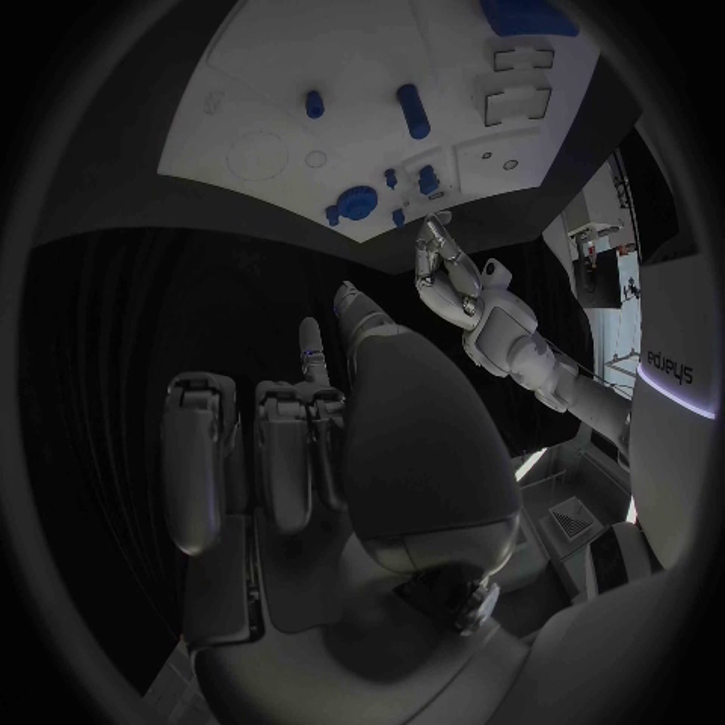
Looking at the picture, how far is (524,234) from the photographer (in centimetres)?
46.9

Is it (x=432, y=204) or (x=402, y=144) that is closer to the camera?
(x=402, y=144)

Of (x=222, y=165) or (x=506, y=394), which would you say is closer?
(x=222, y=165)

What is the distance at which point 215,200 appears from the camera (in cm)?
17.8

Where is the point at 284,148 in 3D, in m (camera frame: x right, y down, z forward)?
(-0.073, -0.168, 0.149)

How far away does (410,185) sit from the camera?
0.251m

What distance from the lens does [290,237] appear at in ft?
1.135

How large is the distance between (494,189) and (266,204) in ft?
1.209

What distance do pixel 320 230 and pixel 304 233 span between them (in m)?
0.032

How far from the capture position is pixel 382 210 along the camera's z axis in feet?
1.039

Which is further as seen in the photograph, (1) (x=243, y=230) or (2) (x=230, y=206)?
(1) (x=243, y=230)

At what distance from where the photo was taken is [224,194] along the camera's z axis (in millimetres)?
176

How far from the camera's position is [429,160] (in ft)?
0.633

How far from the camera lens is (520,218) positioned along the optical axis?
0.362m

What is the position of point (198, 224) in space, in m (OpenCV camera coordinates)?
(-0.223, -0.154, 0.203)

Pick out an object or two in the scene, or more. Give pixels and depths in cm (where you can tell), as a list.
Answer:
- knob (357, 201): 25.5 cm
- board (272, 77)

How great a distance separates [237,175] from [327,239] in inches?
9.91

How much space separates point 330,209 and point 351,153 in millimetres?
99
